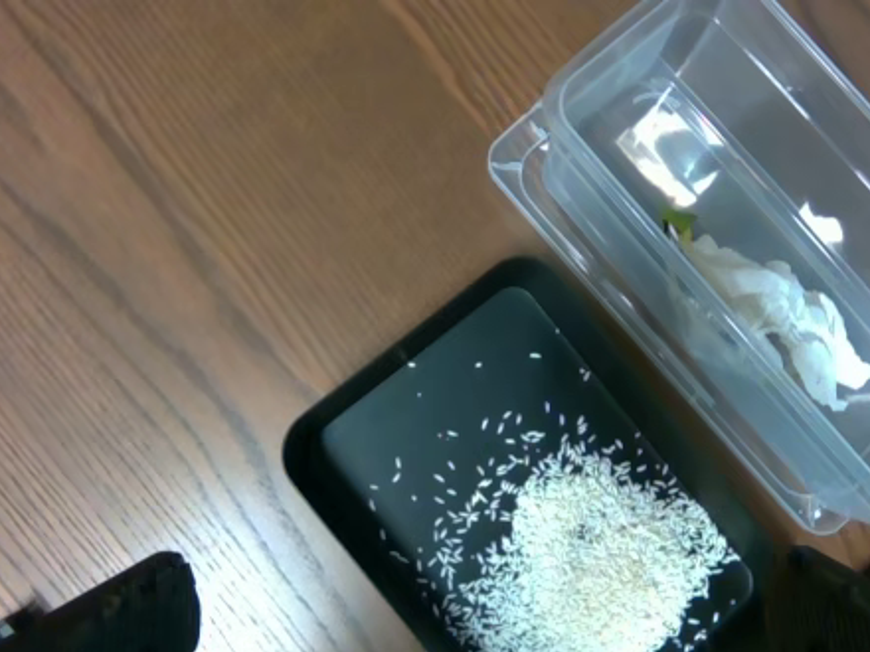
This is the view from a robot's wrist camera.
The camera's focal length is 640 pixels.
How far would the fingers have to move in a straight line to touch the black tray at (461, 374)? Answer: 30.1 centimetres
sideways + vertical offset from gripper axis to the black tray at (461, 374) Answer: left: 1.0 centimetres and down: 11.2 centimetres
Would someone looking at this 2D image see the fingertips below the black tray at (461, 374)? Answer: yes
